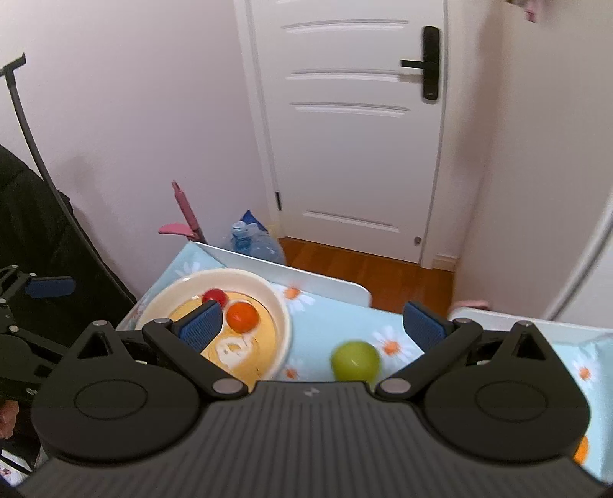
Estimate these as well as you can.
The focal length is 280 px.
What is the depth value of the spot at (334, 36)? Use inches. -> 34.7in.
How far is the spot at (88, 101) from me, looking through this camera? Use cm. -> 51.9cm.
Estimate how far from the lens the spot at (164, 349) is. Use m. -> 0.069m.
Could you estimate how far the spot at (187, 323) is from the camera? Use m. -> 0.099m.
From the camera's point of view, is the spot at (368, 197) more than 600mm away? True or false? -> True.
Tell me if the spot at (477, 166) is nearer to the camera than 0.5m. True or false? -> False.
